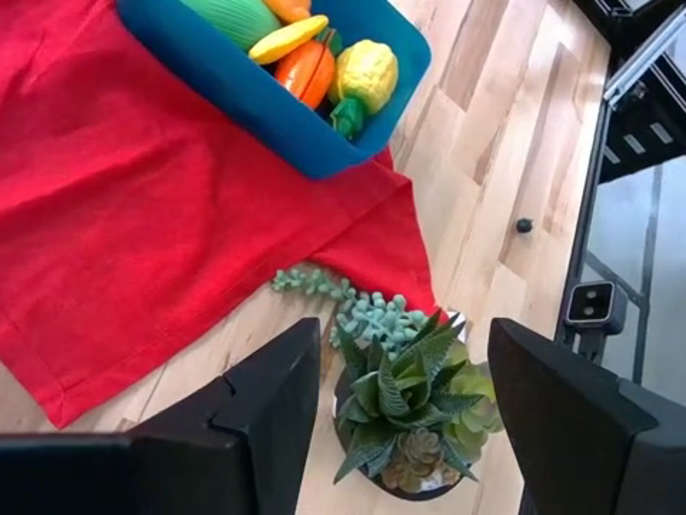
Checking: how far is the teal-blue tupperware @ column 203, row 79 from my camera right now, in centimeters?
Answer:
29.6 centimeters
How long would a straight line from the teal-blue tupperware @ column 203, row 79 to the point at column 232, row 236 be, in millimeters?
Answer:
100 millimeters
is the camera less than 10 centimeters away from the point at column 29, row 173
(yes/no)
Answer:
no
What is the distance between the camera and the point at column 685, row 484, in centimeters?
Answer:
4.7 centimeters
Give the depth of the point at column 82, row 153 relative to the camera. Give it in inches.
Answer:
10.8 inches
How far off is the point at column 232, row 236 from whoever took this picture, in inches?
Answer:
12.1 inches
